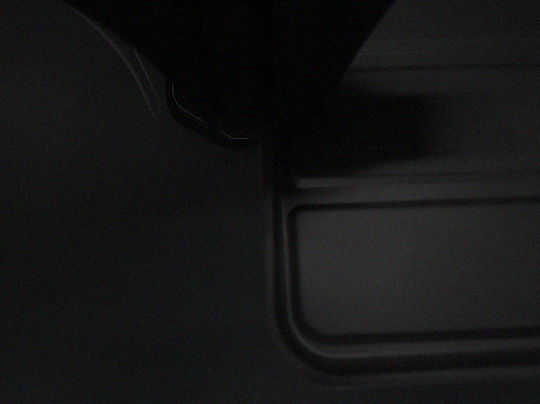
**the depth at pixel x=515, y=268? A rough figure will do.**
roughly 12 centimeters

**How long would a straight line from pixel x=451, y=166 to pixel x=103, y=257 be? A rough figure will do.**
roughly 97 centimeters

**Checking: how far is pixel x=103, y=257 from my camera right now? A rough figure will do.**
roughly 98 centimeters

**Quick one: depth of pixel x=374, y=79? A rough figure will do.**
roughly 14 centimeters

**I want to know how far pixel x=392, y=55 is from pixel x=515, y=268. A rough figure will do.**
roughly 8 centimeters

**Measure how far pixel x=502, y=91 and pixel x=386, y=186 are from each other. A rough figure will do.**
roughly 5 centimeters

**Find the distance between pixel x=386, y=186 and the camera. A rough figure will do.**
roughly 13 centimeters

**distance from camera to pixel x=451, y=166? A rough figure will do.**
roughly 13 centimeters

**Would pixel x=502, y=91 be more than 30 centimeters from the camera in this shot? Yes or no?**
no

